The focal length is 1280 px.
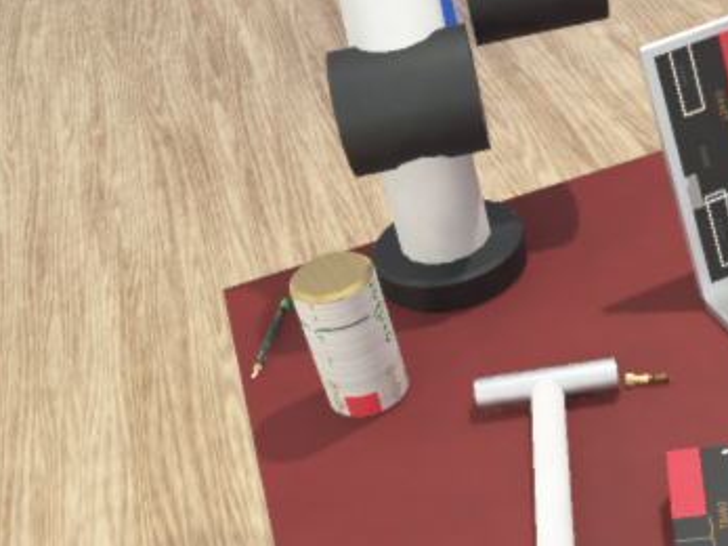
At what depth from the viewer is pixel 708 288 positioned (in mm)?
1027

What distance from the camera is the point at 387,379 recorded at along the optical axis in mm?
1016

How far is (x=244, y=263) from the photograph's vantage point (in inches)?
113.87

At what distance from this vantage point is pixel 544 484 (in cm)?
88.1

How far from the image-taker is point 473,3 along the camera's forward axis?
105.9cm

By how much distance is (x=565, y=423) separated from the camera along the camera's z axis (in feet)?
3.094

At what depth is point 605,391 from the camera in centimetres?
96.9
